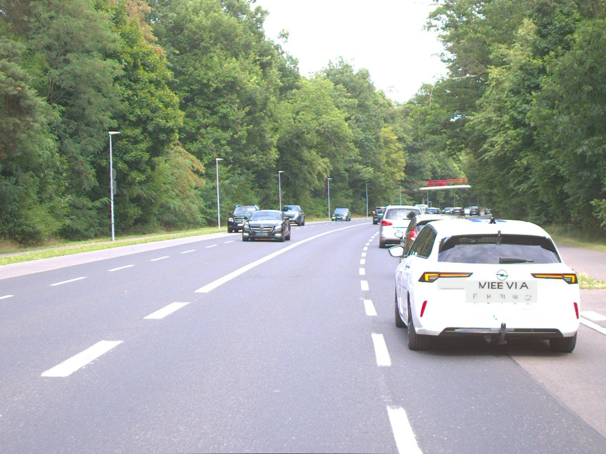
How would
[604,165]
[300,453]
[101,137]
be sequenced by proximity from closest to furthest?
[300,453], [604,165], [101,137]

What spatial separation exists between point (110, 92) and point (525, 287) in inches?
2146

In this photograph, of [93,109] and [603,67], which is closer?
[603,67]

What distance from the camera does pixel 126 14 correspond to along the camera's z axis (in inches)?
2853

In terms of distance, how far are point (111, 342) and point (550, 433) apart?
6.87 metres

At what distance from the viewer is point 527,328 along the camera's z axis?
12422 mm

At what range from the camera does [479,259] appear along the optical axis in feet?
41.5

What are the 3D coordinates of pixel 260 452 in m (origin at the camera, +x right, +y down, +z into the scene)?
(-0.27, 1.41, 8.16)

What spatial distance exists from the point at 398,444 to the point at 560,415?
1.87 metres

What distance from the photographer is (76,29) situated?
212 ft

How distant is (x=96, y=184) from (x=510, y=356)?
54884 mm

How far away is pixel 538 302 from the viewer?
12634mm

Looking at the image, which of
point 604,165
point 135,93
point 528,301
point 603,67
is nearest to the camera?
point 528,301

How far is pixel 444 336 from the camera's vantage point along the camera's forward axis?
12610mm

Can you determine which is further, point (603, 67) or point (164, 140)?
point (164, 140)

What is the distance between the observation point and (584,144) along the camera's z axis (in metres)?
51.8

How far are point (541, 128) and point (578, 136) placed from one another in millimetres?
8461

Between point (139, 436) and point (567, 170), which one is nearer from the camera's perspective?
point (139, 436)

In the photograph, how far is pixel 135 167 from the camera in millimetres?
71385

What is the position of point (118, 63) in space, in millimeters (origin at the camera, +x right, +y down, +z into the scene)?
(-9093, -8016, 63739)

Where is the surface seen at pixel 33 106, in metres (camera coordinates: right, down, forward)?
(-10.62, -4.72, 50.92)

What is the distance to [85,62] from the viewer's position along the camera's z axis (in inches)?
2511

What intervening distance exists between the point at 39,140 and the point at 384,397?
41.9m
